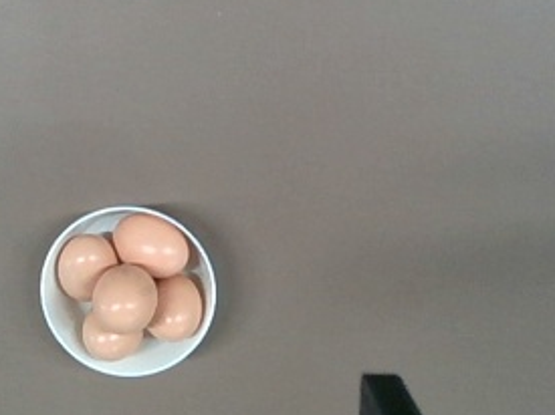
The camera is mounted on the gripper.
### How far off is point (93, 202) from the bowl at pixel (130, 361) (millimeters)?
115 mm

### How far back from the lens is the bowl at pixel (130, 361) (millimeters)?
549 mm

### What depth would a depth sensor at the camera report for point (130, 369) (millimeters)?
547 mm

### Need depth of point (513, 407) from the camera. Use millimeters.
620 mm

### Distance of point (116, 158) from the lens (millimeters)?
559 mm

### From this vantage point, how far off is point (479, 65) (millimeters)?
562 mm

